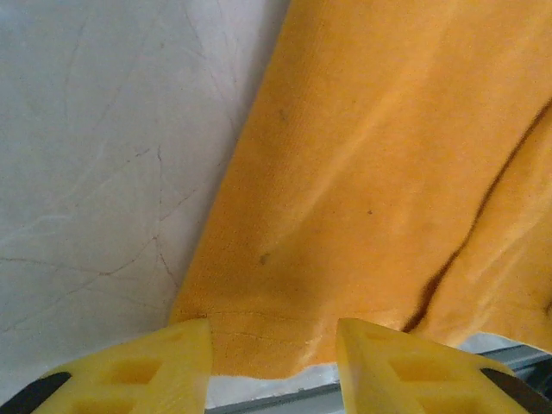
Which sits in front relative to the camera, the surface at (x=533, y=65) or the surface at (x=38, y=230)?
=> The surface at (x=38, y=230).
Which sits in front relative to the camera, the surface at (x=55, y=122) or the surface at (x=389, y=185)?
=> The surface at (x=55, y=122).
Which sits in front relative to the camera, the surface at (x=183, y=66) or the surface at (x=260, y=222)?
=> The surface at (x=183, y=66).
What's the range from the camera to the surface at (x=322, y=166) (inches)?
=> Approximately 3.3 in.
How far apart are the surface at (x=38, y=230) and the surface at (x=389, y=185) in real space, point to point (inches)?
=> Approximately 3.5 in.
